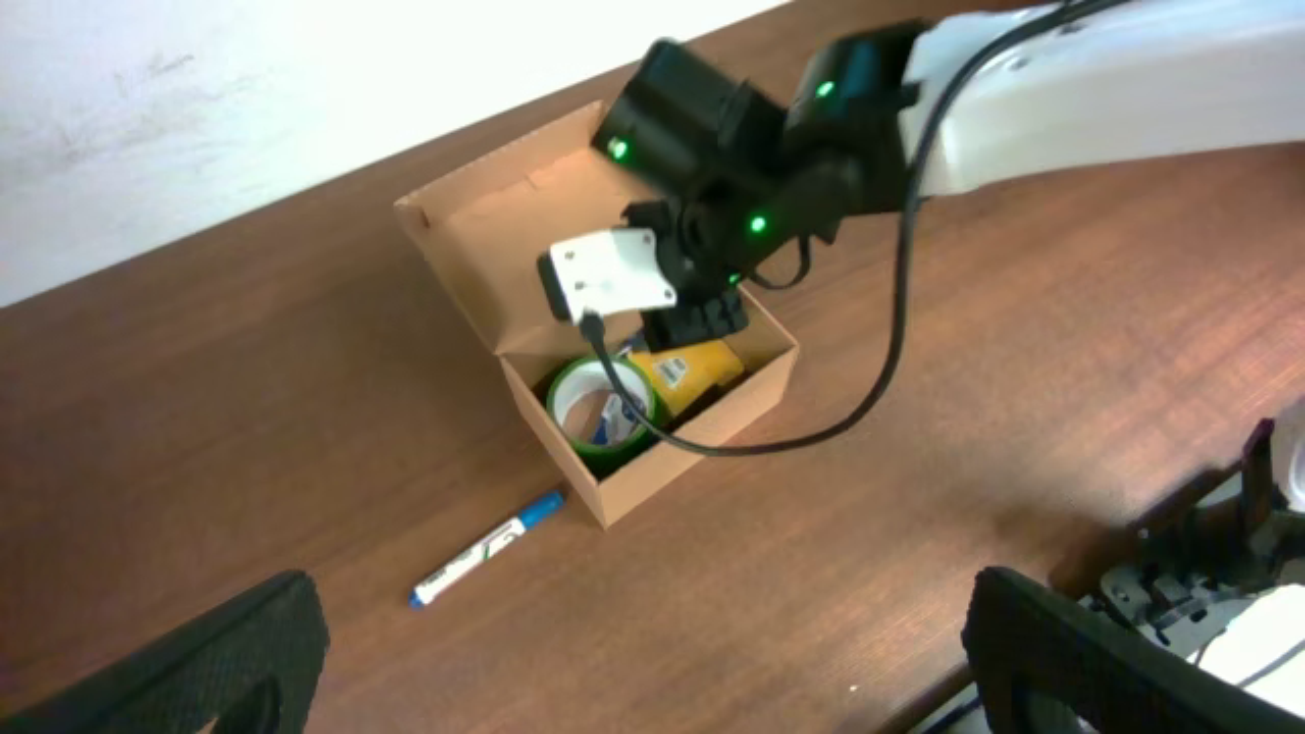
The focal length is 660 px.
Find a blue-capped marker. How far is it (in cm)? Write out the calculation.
Pixel: (541, 508)
Edge pixels: (410, 603), (559, 494)
Size in pixels = sqrt((559 - 410)**2 + (603 - 494)**2) = 185 px
True size ~ 13.9 cm
Depth = focal length * true size / size in pixels = 660 * 13.9 / 185 = 49.6 cm
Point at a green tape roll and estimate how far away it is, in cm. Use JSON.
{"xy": [582, 378], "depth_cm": 56.6}
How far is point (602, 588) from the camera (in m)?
0.518
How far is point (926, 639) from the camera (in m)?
0.497
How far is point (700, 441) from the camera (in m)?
0.513
